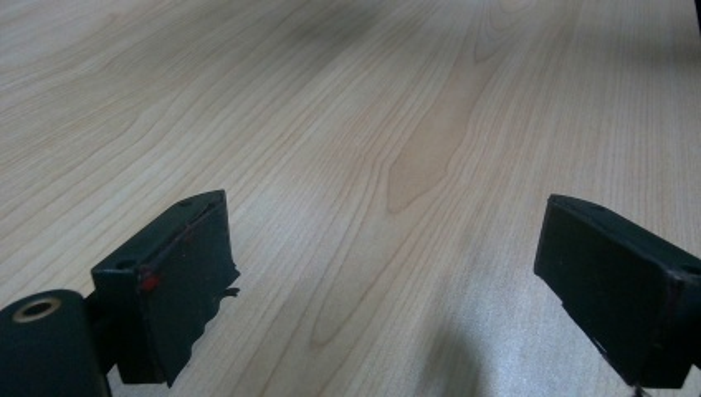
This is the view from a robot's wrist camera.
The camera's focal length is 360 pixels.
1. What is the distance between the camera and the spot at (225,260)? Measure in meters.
0.082 meters or so.
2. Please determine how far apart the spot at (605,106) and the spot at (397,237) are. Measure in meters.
Best guess: 0.150 meters.
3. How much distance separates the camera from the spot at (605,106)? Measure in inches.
Estimated at 7.7 inches.
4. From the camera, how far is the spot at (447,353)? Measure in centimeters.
I'd estimate 11.1 centimeters.
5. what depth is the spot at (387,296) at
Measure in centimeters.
12.2 centimeters from the camera.
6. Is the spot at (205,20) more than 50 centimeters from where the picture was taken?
no
